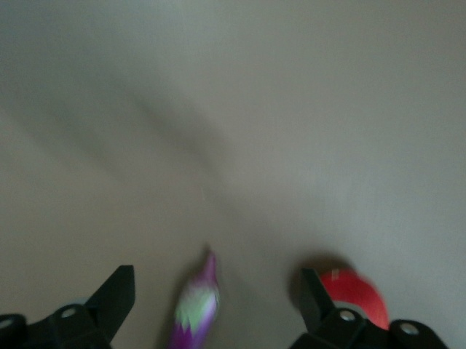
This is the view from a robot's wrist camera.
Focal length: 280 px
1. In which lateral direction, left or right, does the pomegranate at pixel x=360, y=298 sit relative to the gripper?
right
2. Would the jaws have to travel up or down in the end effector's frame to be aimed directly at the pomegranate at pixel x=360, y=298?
Down.
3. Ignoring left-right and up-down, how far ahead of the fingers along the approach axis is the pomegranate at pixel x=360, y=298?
About 7.4 cm.
